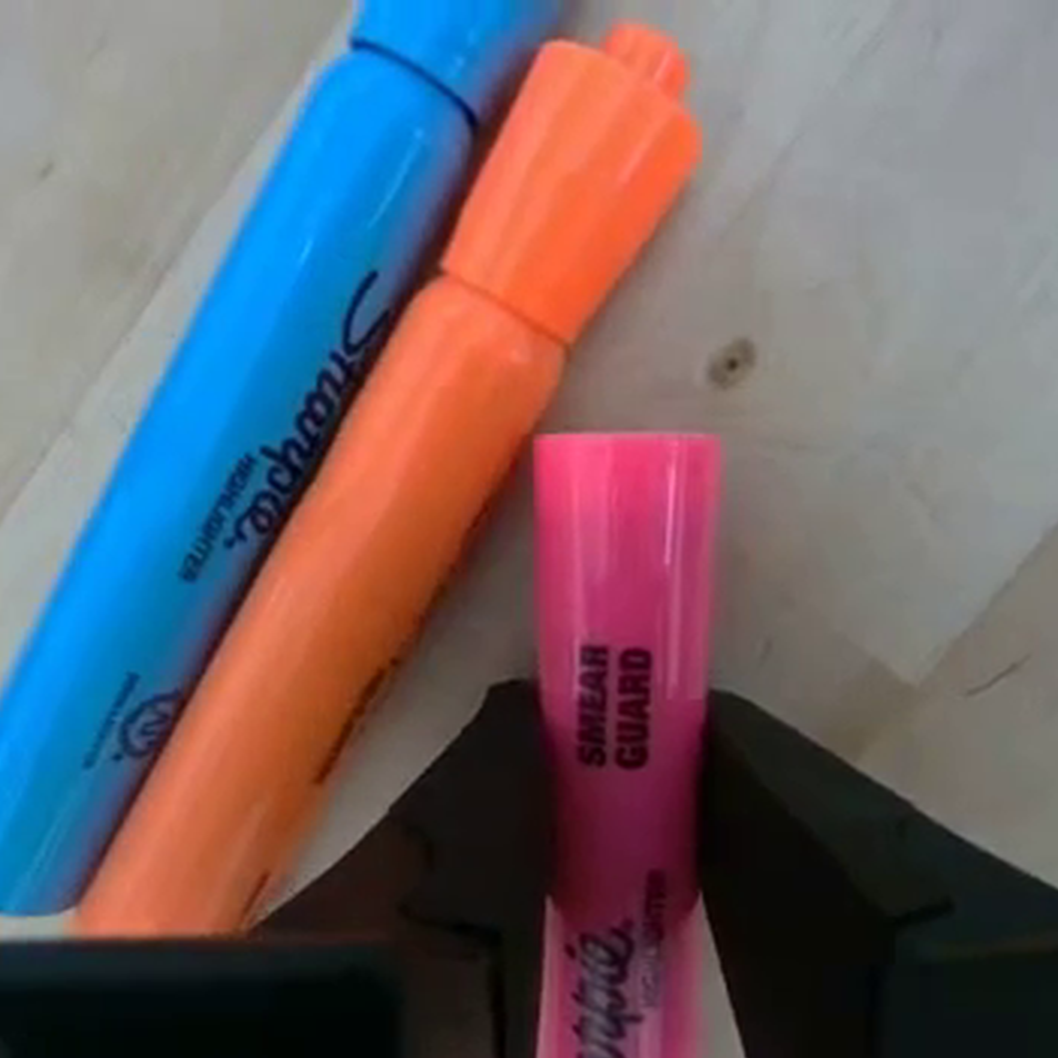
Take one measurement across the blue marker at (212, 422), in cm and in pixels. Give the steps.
Real size ≈ 1.5 cm
Opposite edges: (156, 393), (308, 474)
Size in pixels = √((308 - 156)² + (474 - 393)²) = 172 px
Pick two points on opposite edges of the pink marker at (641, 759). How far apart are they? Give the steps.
Real size ≈ 1.3 cm
Opposite edges: (550, 759), (697, 759)
Size in pixels = 697 - 550 = 147 px
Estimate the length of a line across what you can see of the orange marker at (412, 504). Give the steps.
Real size ≈ 1.4 cm
Opposite edges: (327, 459), (465, 533)
Size in pixels = √((465 - 327)² + (533 - 459)²) = 157 px
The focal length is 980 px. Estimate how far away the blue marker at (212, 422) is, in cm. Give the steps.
Distance = focal length × real size / size in pixels = 980 × 1.5 / 172 = 8.5 cm
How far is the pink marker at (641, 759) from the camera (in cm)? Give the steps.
Distance = focal length × real size / size in pixels = 980 × 1.3 / 147 = 8.7 cm
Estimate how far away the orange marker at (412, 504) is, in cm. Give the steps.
Distance = focal length × real size / size in pixels = 980 × 1.4 / 157 = 8.7 cm
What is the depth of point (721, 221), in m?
0.091
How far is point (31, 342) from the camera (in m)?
0.094
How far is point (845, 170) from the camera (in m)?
0.089
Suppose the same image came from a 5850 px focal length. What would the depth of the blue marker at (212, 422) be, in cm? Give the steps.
Distance = focal length × real size / size in pixels = 5850 × 1.5 / 172 = 51.0 cm
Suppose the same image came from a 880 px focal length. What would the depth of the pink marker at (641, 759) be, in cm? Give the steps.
Distance = focal length × real size / size in pixels = 880 × 1.3 / 147 = 7.8 cm
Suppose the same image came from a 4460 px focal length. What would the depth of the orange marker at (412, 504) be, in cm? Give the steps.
Distance = focal length × real size / size in pixels = 4460 × 1.4 / 157 = 39.8 cm
